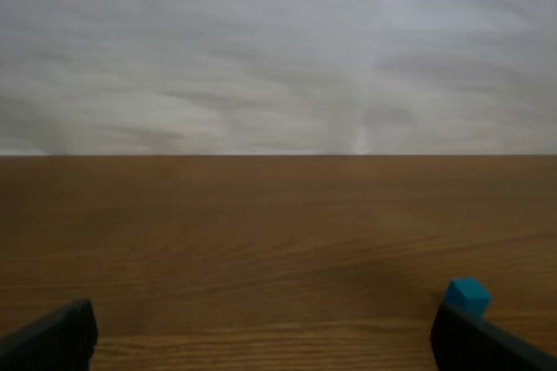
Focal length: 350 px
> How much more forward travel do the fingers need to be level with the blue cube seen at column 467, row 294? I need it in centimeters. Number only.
18.6
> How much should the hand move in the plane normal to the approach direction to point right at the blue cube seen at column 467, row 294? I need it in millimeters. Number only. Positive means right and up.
(180, -151)
